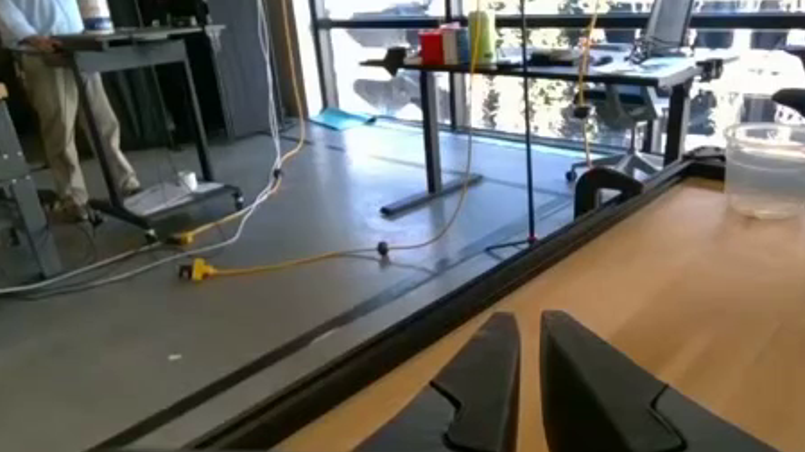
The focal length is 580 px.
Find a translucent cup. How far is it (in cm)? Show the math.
Position in the image: (773, 158)
Edges: (779, 124), (779, 217)
Apparent span = 217 − 124 = 93 px
Actual span ≈ 10.3 cm
Distance = focal length × actual span ÷ apparent span = 580 × 10.3 ÷ 93 = 64.2 cm
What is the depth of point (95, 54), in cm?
244.7
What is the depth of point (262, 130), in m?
4.227
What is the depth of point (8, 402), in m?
1.710
